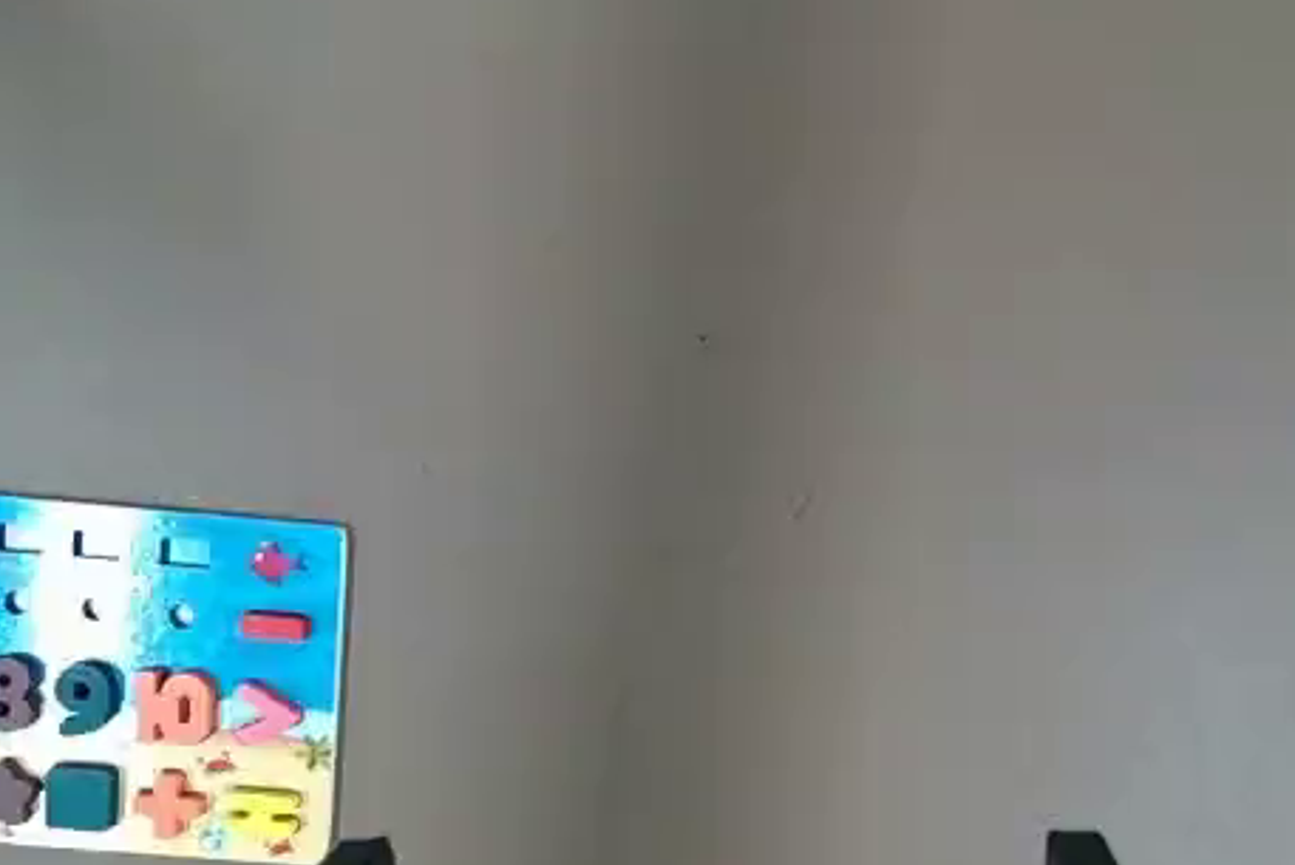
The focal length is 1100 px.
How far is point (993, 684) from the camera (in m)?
0.571
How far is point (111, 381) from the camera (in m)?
0.551
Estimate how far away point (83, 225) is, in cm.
54.7
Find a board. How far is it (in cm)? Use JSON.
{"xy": [111, 676], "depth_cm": 55.5}
